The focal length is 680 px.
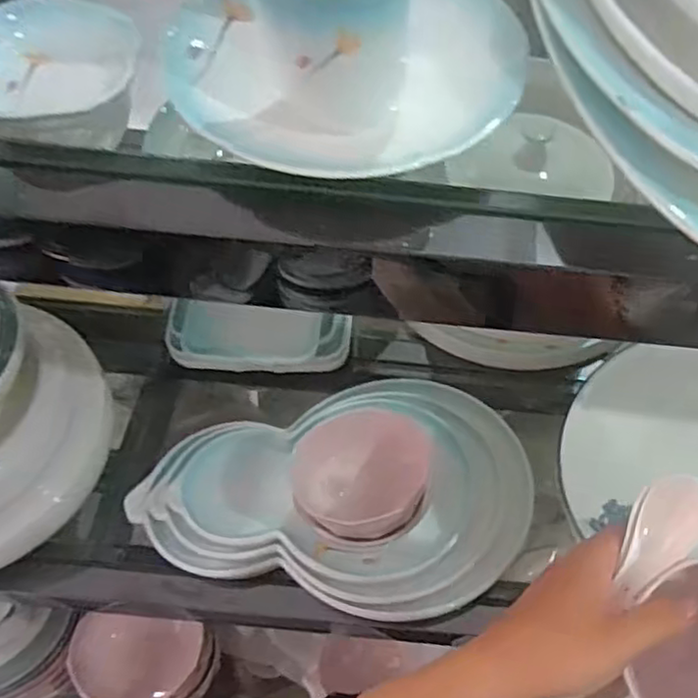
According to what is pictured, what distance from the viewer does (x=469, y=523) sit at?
23.07 inches

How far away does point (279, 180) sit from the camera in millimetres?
443

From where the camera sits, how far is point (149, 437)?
2.444ft

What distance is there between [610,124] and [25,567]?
618 mm

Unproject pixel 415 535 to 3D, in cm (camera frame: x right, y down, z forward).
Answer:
(6.1, 17.1, 58.9)

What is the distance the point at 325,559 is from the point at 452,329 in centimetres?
31.7

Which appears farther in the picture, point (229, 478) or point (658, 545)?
point (229, 478)

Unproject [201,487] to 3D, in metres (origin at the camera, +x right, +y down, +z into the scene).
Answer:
(-0.127, 0.132, 0.634)

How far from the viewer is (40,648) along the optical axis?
87.9 centimetres

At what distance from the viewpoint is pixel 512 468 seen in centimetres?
60.8

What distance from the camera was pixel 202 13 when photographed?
43.1 centimetres

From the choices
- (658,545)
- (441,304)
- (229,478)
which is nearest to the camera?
(658,545)

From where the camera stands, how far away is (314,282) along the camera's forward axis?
1859 millimetres

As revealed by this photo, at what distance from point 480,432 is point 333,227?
255 mm

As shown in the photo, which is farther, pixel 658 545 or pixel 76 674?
pixel 76 674

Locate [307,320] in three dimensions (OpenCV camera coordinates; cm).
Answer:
(-3.3, -1.8, 71.1)

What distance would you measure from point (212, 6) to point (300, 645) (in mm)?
644

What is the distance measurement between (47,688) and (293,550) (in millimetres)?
524

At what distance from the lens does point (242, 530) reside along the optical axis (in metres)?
0.610

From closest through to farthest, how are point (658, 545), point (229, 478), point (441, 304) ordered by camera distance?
1. point (658, 545)
2. point (229, 478)
3. point (441, 304)

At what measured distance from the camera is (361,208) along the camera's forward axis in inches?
18.17
